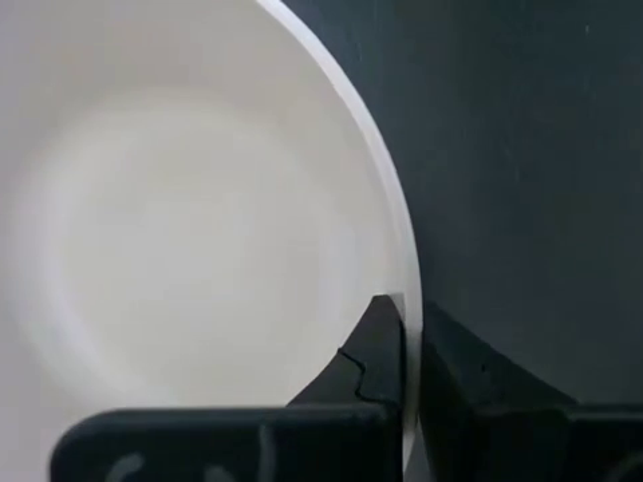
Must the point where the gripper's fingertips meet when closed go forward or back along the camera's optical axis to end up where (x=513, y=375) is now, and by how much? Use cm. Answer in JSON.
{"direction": "back", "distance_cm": 4.4}

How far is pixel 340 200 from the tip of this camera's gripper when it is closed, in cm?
4.5

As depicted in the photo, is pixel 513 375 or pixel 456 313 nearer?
pixel 513 375

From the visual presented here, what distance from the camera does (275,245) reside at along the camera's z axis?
0.499ft

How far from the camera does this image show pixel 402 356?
0.08 metres

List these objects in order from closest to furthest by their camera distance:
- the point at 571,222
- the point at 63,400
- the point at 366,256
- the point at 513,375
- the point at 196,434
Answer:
the point at 196,434
the point at 513,375
the point at 366,256
the point at 63,400
the point at 571,222

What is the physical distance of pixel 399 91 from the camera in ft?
0.75

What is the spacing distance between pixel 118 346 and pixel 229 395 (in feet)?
0.15

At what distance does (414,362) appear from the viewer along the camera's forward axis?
8.6cm

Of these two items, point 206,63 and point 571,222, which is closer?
point 206,63

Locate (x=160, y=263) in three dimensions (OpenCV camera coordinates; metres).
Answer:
(-0.057, 0.008, 0.160)

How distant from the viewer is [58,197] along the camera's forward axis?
160mm

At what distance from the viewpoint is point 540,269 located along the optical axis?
8.95 inches

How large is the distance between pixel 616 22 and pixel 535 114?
0.204 feet

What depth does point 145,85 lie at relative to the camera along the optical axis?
0.14 metres

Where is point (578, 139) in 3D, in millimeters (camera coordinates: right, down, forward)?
(137, -54, 218)

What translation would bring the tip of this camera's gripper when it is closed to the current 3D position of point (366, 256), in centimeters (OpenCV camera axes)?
(-0.8, -1.6, 2.2)

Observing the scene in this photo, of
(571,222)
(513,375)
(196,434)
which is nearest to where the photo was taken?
(196,434)

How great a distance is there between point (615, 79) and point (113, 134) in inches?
9.33

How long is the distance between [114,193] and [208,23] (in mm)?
70

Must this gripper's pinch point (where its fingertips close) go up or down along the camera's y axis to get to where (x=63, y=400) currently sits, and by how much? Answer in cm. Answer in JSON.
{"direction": "down", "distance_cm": 3.4}

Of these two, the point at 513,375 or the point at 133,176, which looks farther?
the point at 133,176

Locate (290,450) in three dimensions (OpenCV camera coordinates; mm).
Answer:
(-3, 17, 36)

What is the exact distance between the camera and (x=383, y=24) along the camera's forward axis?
0.739 ft

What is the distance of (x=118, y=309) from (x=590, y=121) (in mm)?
239

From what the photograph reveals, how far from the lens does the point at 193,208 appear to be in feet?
0.51

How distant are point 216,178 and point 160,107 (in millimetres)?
29
